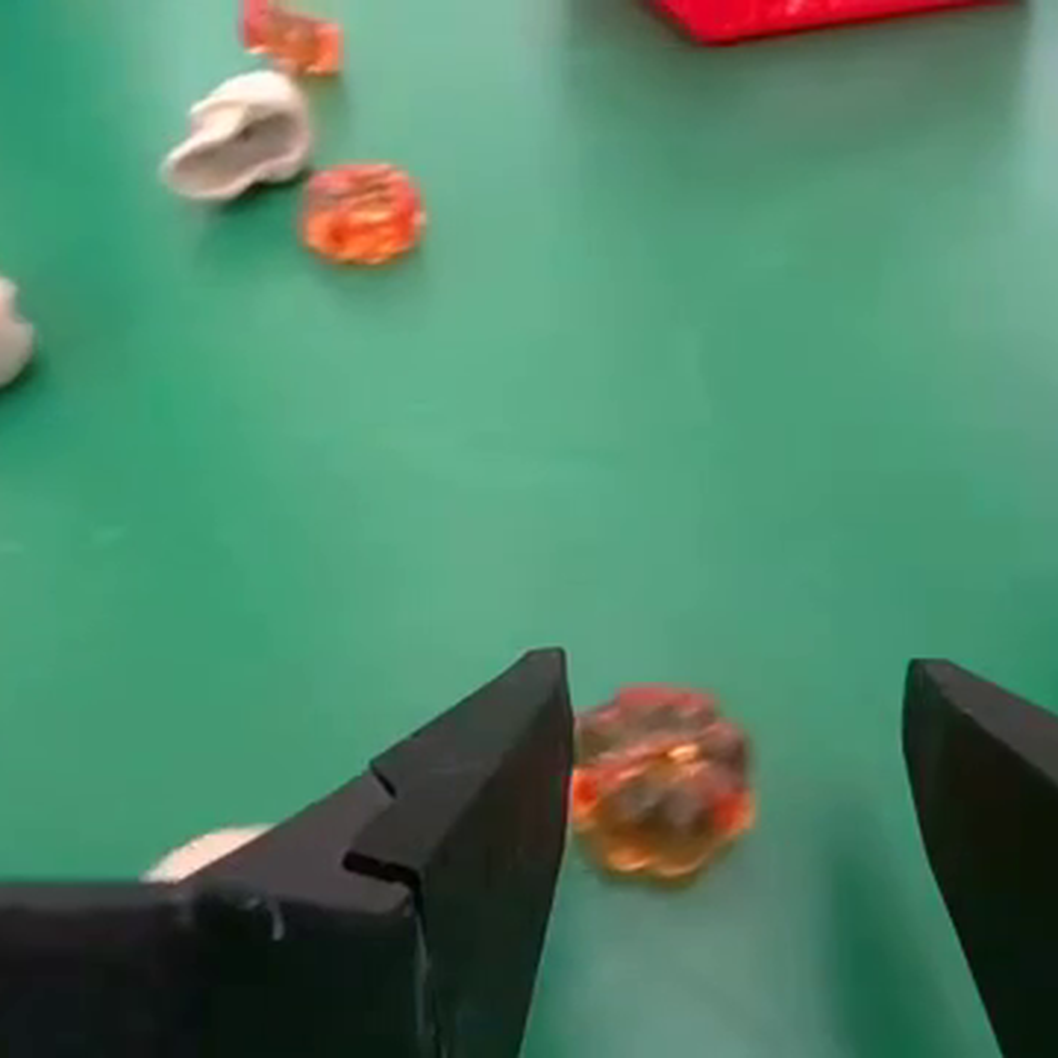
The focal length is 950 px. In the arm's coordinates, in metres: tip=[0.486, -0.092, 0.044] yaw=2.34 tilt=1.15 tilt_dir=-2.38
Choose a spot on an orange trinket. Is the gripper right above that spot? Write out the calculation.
Orange trinket: pixel (659, 780)
Going straight down, the gripper lands at: (738, 755)
Gap right in the image ≈ -0.010 m
Gap up in the image ≈ -0.004 m
Image right, in the arm's axes = (cos(yaw), sin(yaw)) = (cos(2.34), sin(2.34)) = (-0.696, 0.718)
Image up, in the arm's axes = (-sin(yaw), cos(yaw)) = (-0.718, -0.696)
Move = gap right × image right + gap up × image up = -0.010 × (-0.696, 0.718) + (-0.004) × (-0.718, -0.696) = (0.010, -0.004) m
Target = tip + move = (0.486, -0.092) + (0.010, -0.004) = (0.496, -0.096) m
Distance to move = √(0.010² + (-0.004)²) = 0.011 m
Lined up (within 0.02 m)? 0.011 < 0.02, so yes
